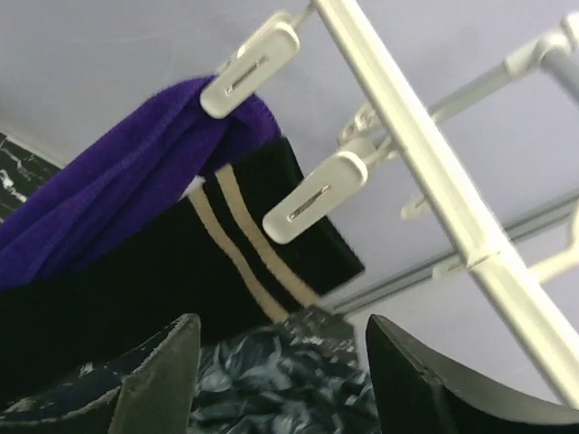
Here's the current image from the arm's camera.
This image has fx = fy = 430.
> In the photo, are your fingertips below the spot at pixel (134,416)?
No.
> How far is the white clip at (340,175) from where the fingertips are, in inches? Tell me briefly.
The white clip at (340,175) sits 2.7 inches from the gripper's fingertips.
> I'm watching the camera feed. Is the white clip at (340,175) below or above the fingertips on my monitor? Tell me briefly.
The white clip at (340,175) appears above the fingertips in the picture.
